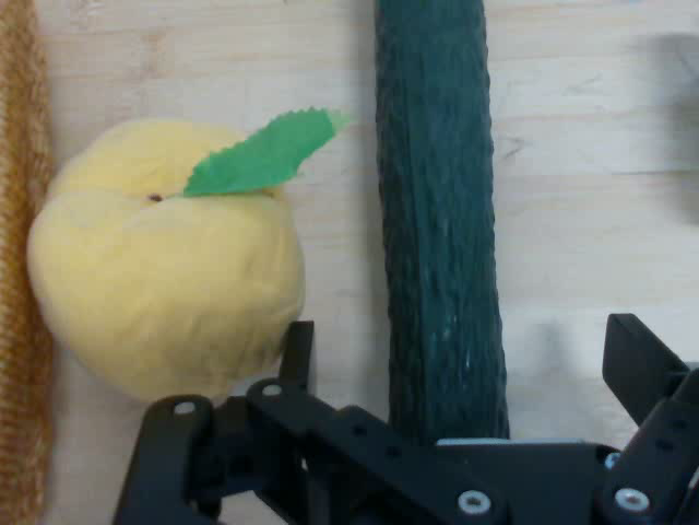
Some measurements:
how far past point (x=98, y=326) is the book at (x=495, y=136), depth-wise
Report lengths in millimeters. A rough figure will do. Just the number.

not in this picture

Check: point (x=587, y=92) nearer than 100 mm to camera? Reply YES or NO.

NO

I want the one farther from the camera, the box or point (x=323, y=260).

can't see any box

